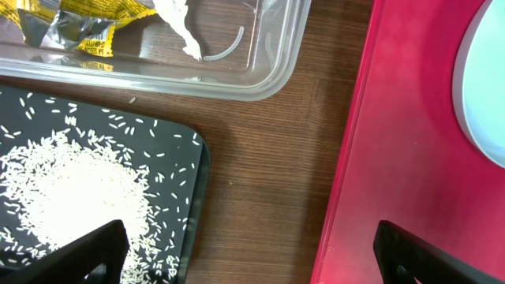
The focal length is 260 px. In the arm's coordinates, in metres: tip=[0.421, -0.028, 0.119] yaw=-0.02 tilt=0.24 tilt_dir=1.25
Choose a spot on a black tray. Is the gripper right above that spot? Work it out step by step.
Black tray: pixel (197, 196)
Where the gripper would land: (241, 147)
Offset right in the picture ≈ -0.039 m
Offset up in the picture ≈ -0.044 m
Picture right, in the arm's axes = (cos(yaw), sin(yaw)) = (cos(-0.02), sin(-0.02)) = (1.000, -0.020)
Picture up, in the arm's axes = (-sin(yaw), cos(yaw)) = (0.020, 1.000)
Move = offset right * picture right + offset up * picture up = -0.039 * (1.000, -0.020) + (-0.044) * (0.020, 1.000) = (-0.040, -0.043) m
New position = tip + move = (0.421, -0.028) + (-0.040, -0.043) = (0.381, -0.071) m
Length of the move = sqrt((-0.040)^2 + (-0.043)^2) = 0.059 m
Lined up (within 0.02 m)? 0.059 >= 0.02, so no
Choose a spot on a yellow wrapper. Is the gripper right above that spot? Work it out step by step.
Yellow wrapper: pixel (79, 31)
Where the gripper would land: (241, 147)
Offset right in the picture ≈ -0.110 m
Offset up in the picture ≈ 0.087 m
Picture right, in the arm's axes = (cos(yaw), sin(yaw)) = (cos(-0.02), sin(-0.02)) = (1.000, -0.020)
Picture up, in the arm's axes = (-sin(yaw), cos(yaw)) = (0.020, 1.000)
Move = offset right * picture right + offset up * picture up = -0.110 * (1.000, -0.020) + 0.087 * (0.020, 1.000) = (-0.108, 0.089) m
New position = tip + move = (0.421, -0.028) + (-0.108, 0.089) = (0.313, 0.061) m
Length of the move = sqrt((-0.108)^2 + 0.089^2) = 0.140 m
Lined up (within 0.02 m)? 0.140 >= 0.02, so no
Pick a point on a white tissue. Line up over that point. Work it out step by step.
White tissue: pixel (177, 23)
Where the gripper would land: (241, 147)
Offset right in the picture ≈ -0.047 m
Offset up in the picture ≈ 0.097 m
Picture right, in the arm's axes = (cos(yaw), sin(yaw)) = (cos(-0.02), sin(-0.02)) = (1.000, -0.020)
Picture up, in the arm's axes = (-sin(yaw), cos(yaw)) = (0.020, 1.000)
Move = offset right * picture right + offset up * picture up = -0.047 * (1.000, -0.020) + 0.097 * (0.020, 1.000) = (-0.045, 0.098) m
New position = tip + move = (0.421, -0.028) + (-0.045, 0.098) = (0.376, 0.070) m
Length of the move = sqrt((-0.045)^2 + 0.098^2) = 0.108 m
Lined up to begin with (within 0.02 m)? 0.108 >= 0.02, so no
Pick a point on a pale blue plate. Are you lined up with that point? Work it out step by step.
Pale blue plate: pixel (485, 87)
Where the gripper would land: (241, 147)
Offset right in the picture ≈ 0.209 m
Offset up in the picture ≈ 0.054 m
Picture right, in the arm's axes = (cos(yaw), sin(yaw)) = (cos(-0.02), sin(-0.02)) = (1.000, -0.020)
Picture up, in the arm's axes = (-sin(yaw), cos(yaw)) = (0.020, 1.000)
Move = offset right * picture right + offset up * picture up = 0.209 * (1.000, -0.020) + 0.054 * (0.020, 1.000) = (0.210, 0.050) m
New position = tip + move = (0.421, -0.028) + (0.210, 0.050) = (0.631, 0.022) m
Length of the move = sqrt(0.210^2 + 0.050^2) = 0.216 m
Lined up (within 0.02 m)? 0.216 >= 0.02, so no
